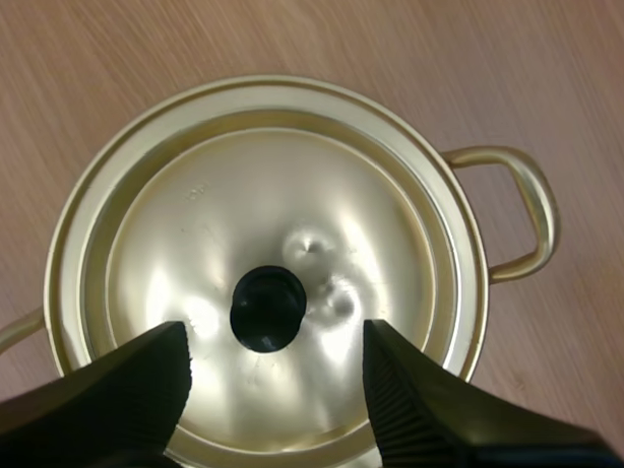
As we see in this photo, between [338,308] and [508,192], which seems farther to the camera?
[508,192]

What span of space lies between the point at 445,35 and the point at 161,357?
0.22m

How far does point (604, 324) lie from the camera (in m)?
0.24

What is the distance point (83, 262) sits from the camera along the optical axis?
15.1 cm

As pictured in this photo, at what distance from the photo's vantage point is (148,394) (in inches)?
3.80

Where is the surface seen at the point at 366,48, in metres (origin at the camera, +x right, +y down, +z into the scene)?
(0.031, -0.105, 0.223)

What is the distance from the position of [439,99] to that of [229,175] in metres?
0.14

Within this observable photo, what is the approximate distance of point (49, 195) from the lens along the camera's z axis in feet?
0.71

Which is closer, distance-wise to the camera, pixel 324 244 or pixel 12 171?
pixel 324 244

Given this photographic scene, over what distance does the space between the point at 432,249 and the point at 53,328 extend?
14.9cm

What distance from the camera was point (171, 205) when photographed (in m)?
0.15

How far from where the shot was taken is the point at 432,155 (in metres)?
0.15

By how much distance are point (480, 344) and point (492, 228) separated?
3.79 inches

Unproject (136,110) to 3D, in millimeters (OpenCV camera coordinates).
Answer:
(-96, -68, 218)

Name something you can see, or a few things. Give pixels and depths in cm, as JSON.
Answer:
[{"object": "black knob", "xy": [267, 310], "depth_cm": 13.4}]

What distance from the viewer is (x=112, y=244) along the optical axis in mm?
156

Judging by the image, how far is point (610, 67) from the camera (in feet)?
0.76
